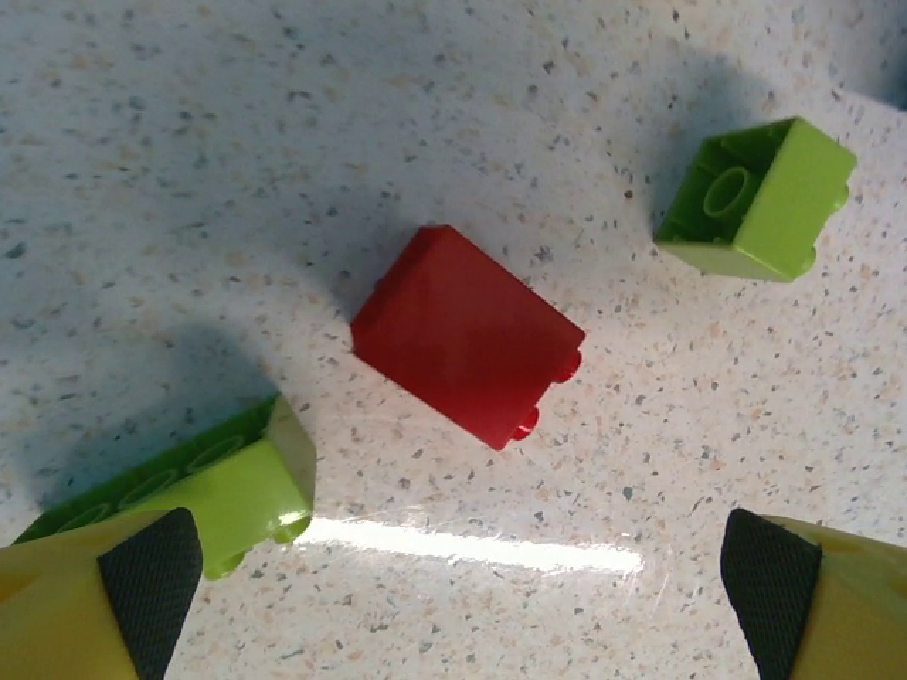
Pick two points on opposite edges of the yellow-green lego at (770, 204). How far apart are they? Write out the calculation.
Real size: about 3.7 cm
Edges: (693, 164), (820, 230)
Apparent size = sqrt((820 - 693)^2 + (230 - 164)^2) = 143 px
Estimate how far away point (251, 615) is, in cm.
14.6
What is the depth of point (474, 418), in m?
0.114
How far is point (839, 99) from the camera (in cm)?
15.3
